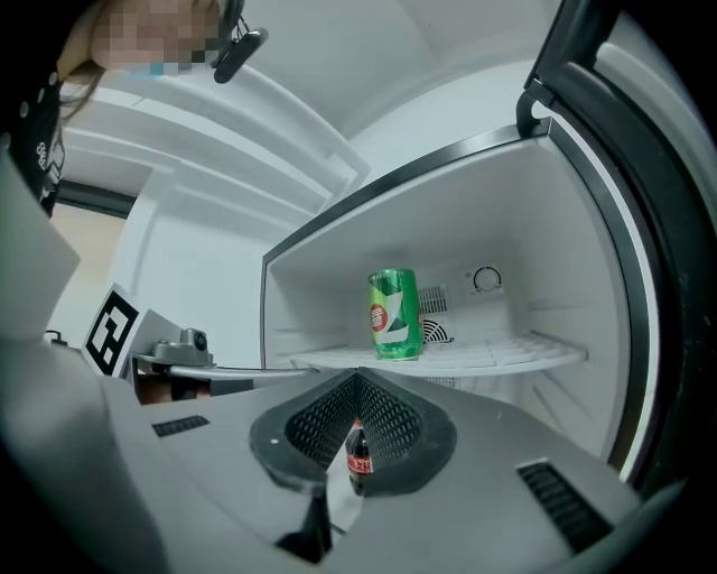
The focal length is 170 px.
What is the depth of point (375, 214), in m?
0.16
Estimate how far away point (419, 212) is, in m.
0.16
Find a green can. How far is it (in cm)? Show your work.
Location: (394, 294)
Edge pixels: (371, 317), (419, 312)
Apparent size = √((419 − 371)² + (317 − 312)²) = 48 px
Physical size ≈ 5.9 cm
Distance from the camera = focal length × physical size ÷ apparent size = 170 × 5.9 ÷ 48 = 20.9 cm
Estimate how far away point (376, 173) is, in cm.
84.3
